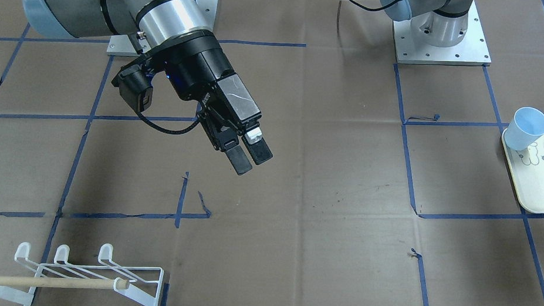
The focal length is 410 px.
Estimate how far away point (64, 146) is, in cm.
90.6
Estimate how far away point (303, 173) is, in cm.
90.2
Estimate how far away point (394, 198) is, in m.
0.88
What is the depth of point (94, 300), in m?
0.75
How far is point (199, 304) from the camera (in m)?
0.76
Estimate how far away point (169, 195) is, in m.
0.86
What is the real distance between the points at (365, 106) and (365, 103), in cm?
0.8
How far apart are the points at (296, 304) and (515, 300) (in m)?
0.42
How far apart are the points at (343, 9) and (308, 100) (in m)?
0.32
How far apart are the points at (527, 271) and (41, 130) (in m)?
1.10
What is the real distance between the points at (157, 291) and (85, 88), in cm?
54.7
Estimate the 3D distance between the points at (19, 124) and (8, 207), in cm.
20.9
